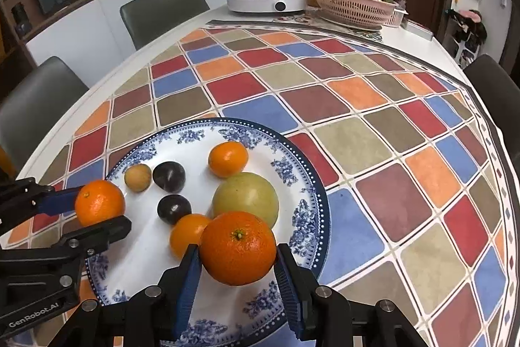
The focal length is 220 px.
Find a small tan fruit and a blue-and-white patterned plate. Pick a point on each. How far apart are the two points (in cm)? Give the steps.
Small tan fruit: pixel (139, 175), depth ≈ 19.0 cm
Blue-and-white patterned plate: pixel (229, 318), depth ≈ 13.2 cm
Difference across the image ≈ 13.1 cm
Depth difference = 19.0 - 13.2 = 5.8 cm
Total distance = sqrt(difference across the image^2 + depth difference^2) = sqrt(13.1^2 + 5.8^2) = 14.3 cm
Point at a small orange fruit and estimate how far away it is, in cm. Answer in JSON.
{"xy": [99, 201], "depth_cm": 12.8}
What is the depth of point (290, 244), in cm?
15.4
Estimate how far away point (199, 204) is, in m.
0.187
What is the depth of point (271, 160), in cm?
19.4
